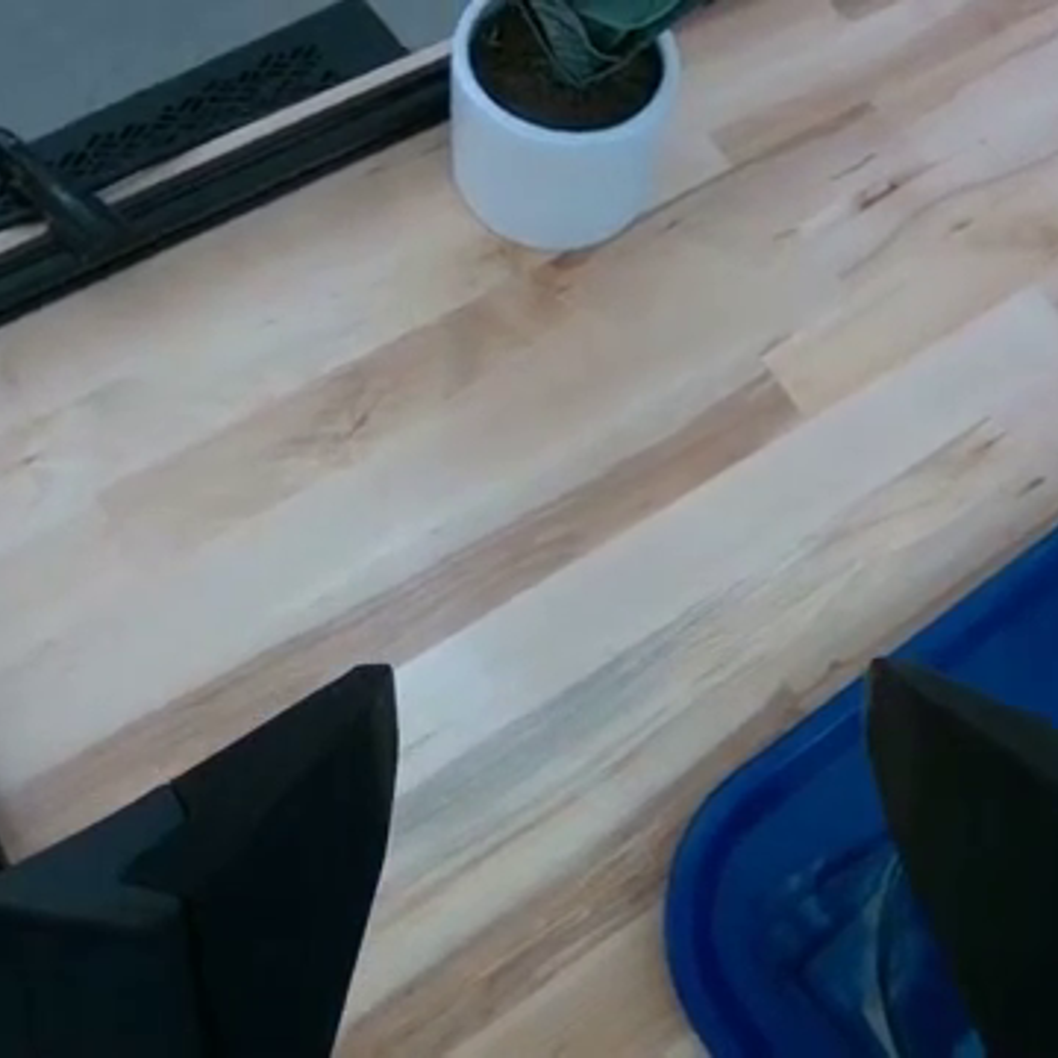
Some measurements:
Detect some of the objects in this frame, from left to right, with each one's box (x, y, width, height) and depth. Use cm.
1. white plant pot: [450, 0, 232, 250], 42.0 cm
2. green potted plant: [450, 0, 252, 250], 40.4 cm

